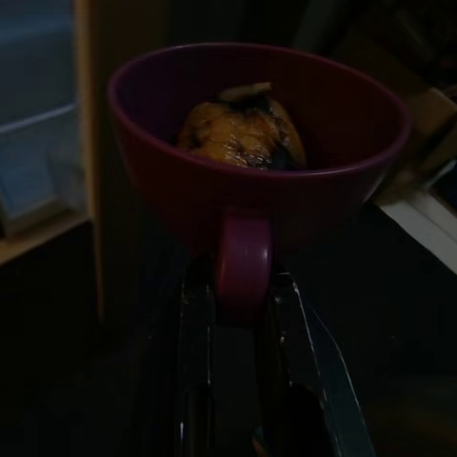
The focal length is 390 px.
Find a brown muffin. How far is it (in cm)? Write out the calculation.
Position in the image: (241, 129)
Opposite edges: (183, 125), (294, 125)
Size in pixels = 294 - 183 = 111 px
Real size ~ 4.4 cm
Depth = focal length * real size / size in pixels = 390 * 4.4 / 111 = 15.5 cm
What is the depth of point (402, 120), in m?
0.12
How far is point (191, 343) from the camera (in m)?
0.07
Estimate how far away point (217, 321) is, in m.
0.09
